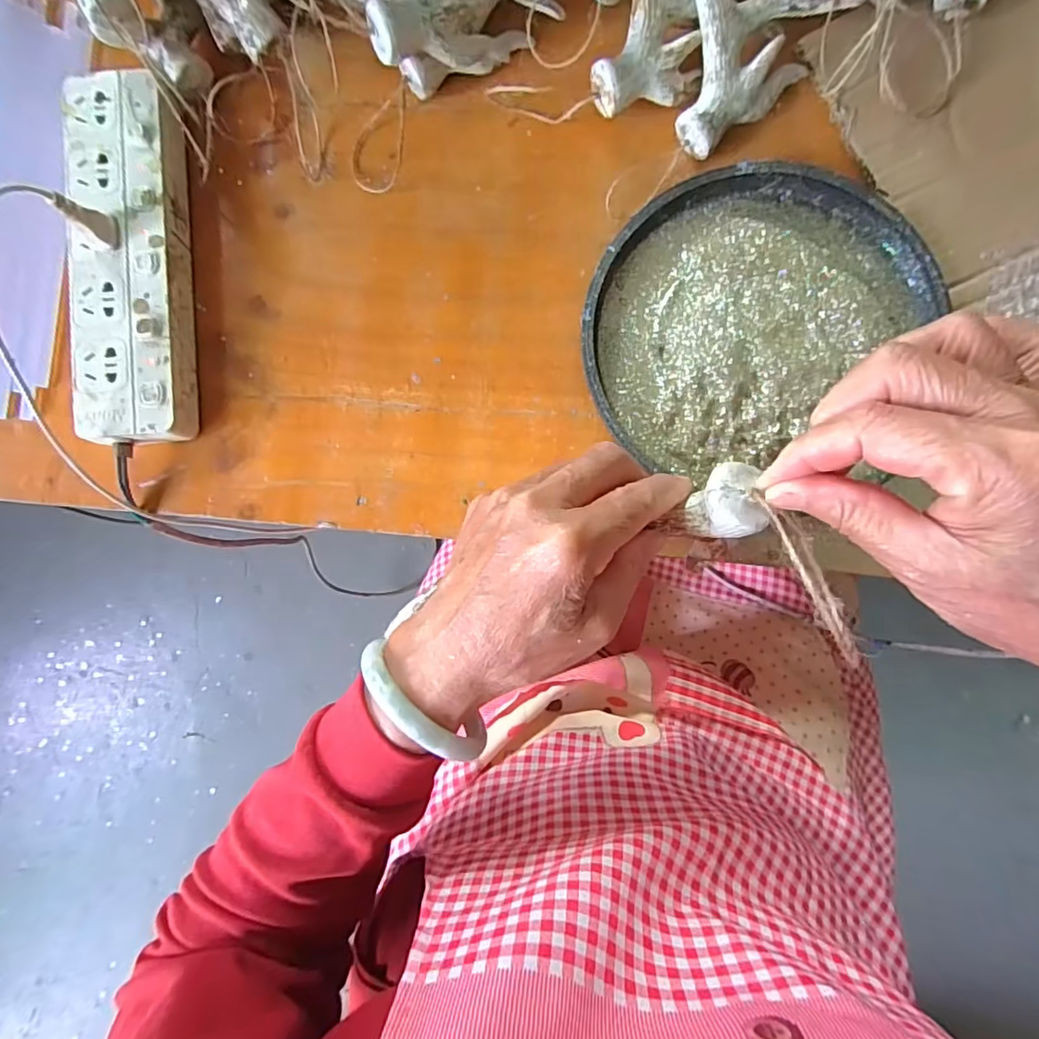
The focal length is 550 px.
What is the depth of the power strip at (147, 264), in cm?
37.8
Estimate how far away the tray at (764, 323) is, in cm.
36.1
